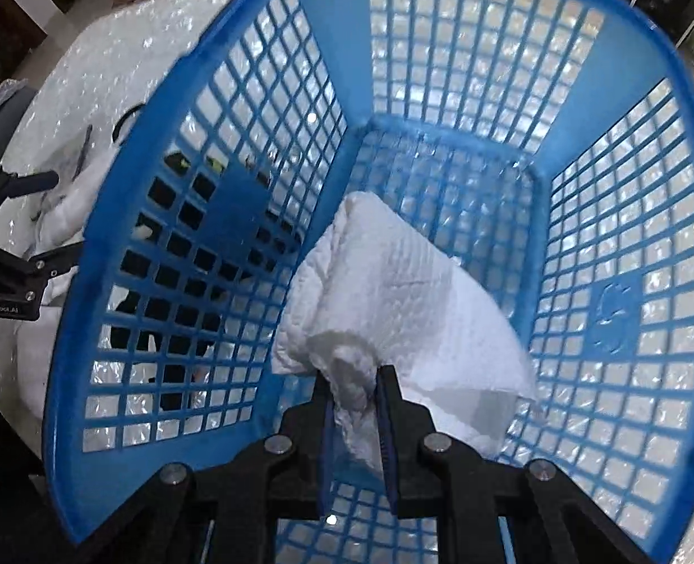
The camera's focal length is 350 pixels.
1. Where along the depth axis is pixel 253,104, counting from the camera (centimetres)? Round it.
About 11 centimetres.
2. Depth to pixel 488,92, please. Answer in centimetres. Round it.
Depth: 15 centimetres.
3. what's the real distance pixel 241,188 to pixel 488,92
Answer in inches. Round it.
Around 5 inches, point to point.
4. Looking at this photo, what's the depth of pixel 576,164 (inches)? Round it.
Close to 6 inches.
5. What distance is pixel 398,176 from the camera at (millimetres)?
I'd say 197 millimetres.
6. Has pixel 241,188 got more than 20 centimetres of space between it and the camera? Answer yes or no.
no
